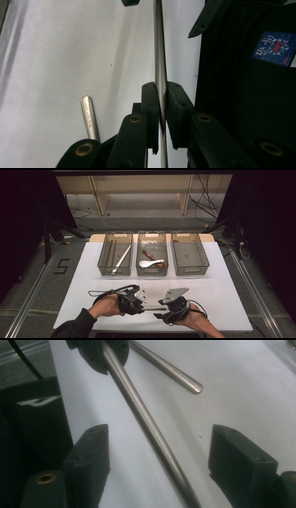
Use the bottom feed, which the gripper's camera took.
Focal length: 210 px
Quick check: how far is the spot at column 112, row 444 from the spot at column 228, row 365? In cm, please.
Approximately 15.2 centimetres.
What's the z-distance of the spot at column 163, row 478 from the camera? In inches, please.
Approximately 7.0 inches.
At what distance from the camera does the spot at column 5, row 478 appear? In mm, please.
Approximately 203 millimetres.
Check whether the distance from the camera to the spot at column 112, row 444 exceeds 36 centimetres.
No.
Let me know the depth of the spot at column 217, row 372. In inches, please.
Approximately 9.0 inches.
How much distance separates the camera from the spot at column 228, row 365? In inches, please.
Approximately 9.2 inches.
